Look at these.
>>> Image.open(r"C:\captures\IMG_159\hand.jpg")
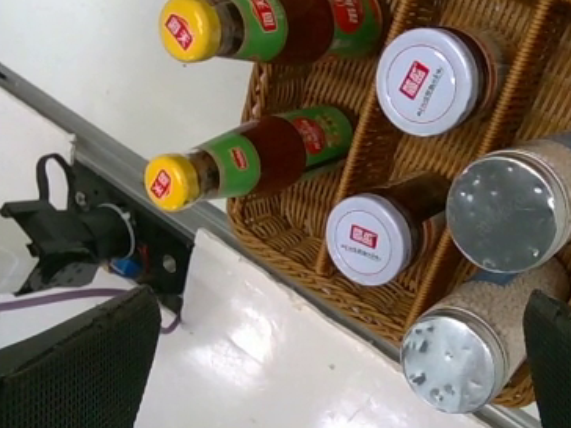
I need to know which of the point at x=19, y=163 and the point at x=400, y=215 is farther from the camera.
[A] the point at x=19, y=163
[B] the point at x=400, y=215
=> [A]
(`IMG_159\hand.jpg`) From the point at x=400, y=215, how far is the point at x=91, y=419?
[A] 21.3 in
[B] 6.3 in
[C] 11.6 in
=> [C]
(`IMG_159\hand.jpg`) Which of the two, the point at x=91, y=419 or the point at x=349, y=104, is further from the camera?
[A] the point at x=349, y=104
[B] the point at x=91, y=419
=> [A]
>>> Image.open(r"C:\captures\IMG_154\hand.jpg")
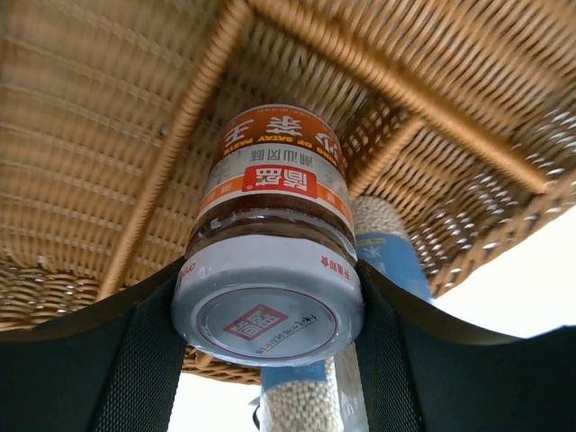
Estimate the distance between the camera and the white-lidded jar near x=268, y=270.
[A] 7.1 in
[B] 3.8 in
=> [B]
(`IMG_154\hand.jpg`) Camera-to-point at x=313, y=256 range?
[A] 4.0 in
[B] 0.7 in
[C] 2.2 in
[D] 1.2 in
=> [A]
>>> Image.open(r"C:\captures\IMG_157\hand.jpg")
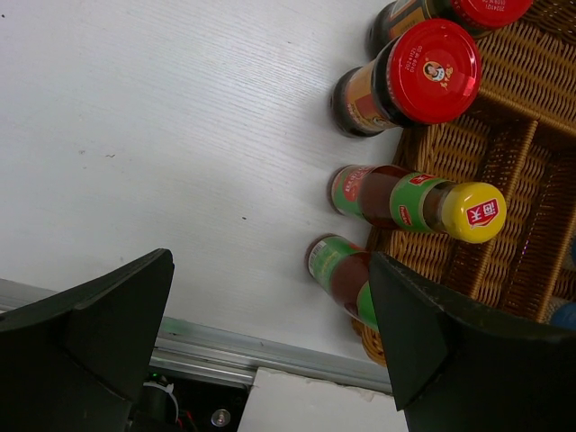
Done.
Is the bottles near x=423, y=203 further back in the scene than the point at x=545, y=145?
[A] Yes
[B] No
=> [B]
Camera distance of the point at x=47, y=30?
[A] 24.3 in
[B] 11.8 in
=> [B]
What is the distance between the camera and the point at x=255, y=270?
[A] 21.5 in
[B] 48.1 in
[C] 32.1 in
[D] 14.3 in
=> [D]
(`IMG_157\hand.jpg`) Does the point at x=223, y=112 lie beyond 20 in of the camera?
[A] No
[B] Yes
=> [A]
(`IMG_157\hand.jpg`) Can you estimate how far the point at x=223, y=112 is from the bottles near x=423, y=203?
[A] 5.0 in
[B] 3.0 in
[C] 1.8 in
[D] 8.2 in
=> [D]
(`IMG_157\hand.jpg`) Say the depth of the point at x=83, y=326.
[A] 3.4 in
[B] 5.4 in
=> [A]
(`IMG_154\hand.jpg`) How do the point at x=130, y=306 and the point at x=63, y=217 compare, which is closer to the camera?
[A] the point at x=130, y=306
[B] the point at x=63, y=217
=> [A]
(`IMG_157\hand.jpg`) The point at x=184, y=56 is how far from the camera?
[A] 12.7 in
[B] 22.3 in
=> [A]
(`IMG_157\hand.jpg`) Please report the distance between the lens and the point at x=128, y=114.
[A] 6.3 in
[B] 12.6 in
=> [B]
